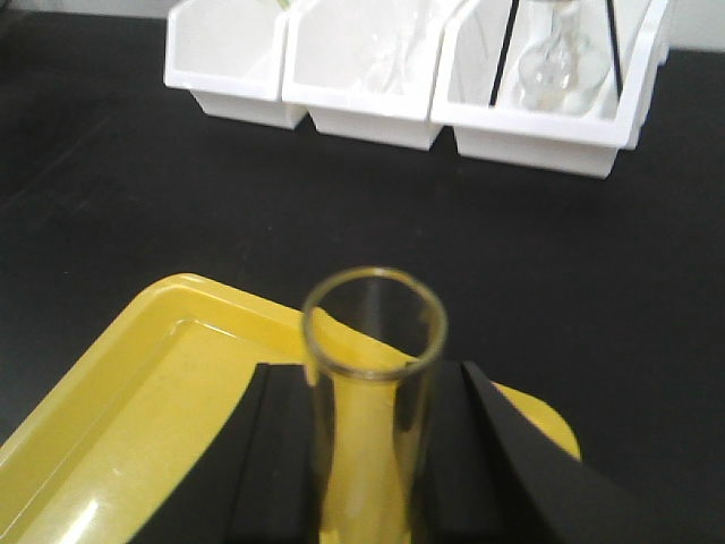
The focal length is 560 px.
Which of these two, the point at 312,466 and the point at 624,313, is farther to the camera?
the point at 624,313

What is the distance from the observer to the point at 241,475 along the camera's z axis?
0.08 meters

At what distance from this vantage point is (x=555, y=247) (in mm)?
430

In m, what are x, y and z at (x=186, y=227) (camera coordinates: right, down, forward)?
(-0.168, -0.025, 0.537)

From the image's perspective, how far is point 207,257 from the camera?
502 mm

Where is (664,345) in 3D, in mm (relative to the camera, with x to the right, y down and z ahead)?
(193, 58, 361)

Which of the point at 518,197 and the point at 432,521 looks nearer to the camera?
the point at 432,521

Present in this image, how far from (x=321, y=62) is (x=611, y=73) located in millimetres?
271

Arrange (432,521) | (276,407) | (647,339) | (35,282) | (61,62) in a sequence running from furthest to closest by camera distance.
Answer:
(61,62), (35,282), (647,339), (276,407), (432,521)

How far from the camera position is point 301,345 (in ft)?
1.24

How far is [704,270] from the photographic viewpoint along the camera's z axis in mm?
392

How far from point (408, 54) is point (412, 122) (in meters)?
0.17

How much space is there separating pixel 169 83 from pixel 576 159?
431 mm

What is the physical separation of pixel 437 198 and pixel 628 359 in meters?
0.20

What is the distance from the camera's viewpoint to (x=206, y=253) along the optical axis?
1.663 ft

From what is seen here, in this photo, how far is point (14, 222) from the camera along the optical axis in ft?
1.97

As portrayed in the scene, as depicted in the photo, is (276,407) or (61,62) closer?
(276,407)

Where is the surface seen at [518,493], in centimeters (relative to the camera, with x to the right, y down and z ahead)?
(2.0, 3.1, 7.3)

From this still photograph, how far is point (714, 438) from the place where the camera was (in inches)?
12.50

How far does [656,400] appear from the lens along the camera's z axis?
338 millimetres

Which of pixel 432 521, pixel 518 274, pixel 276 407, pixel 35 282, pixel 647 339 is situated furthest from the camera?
pixel 35 282

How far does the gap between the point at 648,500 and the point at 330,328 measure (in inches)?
11.25

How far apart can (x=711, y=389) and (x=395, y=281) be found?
315 mm
